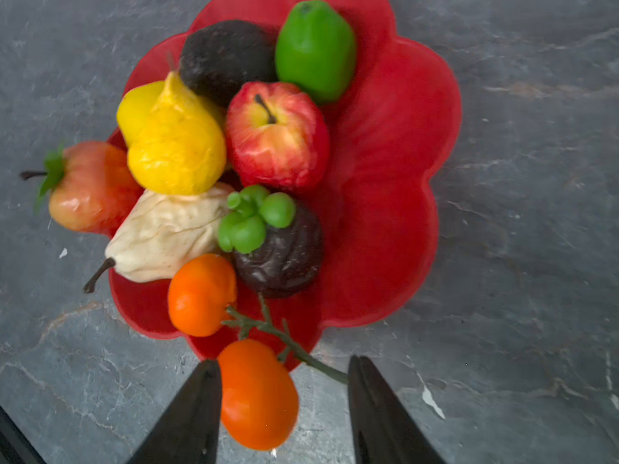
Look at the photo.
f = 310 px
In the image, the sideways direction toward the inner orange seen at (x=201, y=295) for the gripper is left.
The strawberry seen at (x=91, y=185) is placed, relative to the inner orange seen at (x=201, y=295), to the left in this shot.
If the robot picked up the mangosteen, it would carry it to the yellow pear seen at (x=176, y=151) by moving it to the left in the frame.
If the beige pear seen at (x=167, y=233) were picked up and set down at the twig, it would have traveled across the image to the right.
